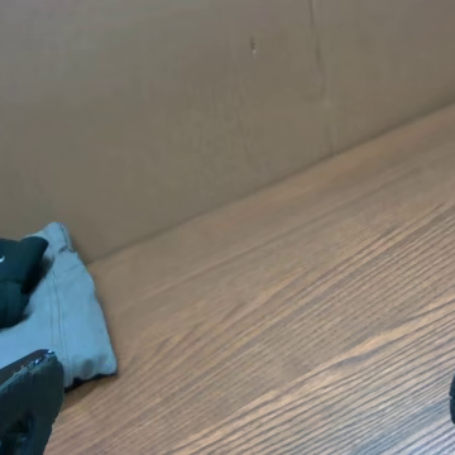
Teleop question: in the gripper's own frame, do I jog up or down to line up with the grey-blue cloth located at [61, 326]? down
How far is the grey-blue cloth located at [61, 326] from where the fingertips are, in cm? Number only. 34.3
